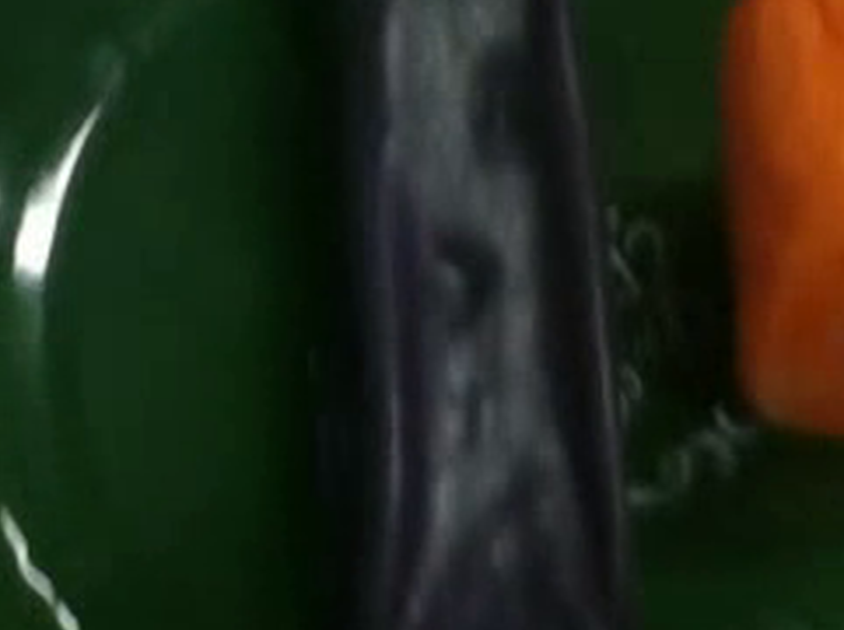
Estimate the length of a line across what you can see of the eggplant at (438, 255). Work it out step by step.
Actual size ≈ 3.1 cm
Edge pixels: (349, 262), (601, 245)
Size in the image = sqrt((601 - 349)^2 + (262 - 245)^2) = 253 px
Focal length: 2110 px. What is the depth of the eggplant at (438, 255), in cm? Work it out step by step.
Depth = focal length * actual size / size in the image = 2110 * 3.1 / 253 = 25.9 cm
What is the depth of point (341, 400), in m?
0.281
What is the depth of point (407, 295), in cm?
26.4
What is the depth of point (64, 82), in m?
0.315
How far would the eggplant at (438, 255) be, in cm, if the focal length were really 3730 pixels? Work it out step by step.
Depth = focal length * actual size / size in the image = 3730 * 3.1 / 253 = 45.7 cm
